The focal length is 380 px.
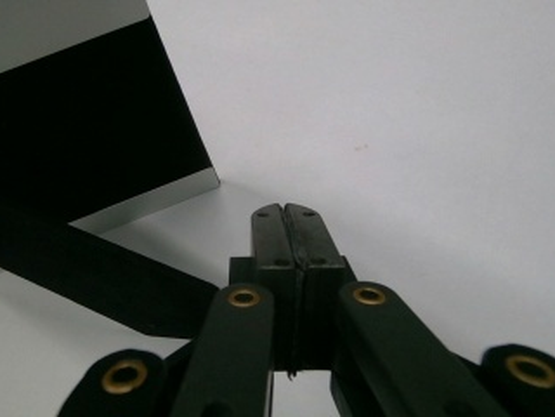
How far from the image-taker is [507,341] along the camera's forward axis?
0.17 metres

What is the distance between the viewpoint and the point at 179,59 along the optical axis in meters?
0.29

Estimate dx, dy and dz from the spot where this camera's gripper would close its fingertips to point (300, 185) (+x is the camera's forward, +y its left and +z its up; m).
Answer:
(0.108, -0.012, 0.020)

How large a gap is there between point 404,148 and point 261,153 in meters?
0.09

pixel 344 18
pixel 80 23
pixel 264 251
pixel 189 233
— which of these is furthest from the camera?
pixel 344 18

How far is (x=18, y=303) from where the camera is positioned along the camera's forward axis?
0.20 metres

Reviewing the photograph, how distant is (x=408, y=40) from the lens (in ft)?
0.91

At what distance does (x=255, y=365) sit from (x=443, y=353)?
0.03 meters

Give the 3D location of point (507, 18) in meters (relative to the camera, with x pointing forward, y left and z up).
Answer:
(0.280, -0.164, 0.136)

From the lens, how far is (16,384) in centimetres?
17.7

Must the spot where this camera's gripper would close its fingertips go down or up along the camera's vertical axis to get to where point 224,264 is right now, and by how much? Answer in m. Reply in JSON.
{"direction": "down", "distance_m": 0.023}

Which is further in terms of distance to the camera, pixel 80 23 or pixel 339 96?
pixel 339 96

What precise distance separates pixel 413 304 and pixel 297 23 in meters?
0.23

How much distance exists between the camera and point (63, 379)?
17.7cm

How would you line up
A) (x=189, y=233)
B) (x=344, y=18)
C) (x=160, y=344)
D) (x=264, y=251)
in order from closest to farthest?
(x=264, y=251)
(x=160, y=344)
(x=189, y=233)
(x=344, y=18)

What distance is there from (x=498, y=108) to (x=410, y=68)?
0.06 metres

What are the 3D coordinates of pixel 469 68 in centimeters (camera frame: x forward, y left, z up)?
(25.7, -12.6, 9.2)

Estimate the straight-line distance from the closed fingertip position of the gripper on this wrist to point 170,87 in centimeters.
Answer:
7.1

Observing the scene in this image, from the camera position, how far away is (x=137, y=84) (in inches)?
5.17

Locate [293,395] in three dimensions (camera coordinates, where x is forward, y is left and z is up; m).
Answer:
(0.167, -0.007, -0.083)

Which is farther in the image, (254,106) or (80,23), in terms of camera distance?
(254,106)

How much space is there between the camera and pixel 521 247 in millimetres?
192

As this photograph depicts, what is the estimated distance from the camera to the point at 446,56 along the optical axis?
0.869 ft

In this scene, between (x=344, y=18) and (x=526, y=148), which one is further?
(x=344, y=18)

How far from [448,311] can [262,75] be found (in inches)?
7.56

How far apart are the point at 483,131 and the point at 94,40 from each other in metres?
0.21

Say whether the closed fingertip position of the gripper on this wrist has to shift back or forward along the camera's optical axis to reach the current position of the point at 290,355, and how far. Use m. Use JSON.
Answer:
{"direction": "back", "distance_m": 0.032}
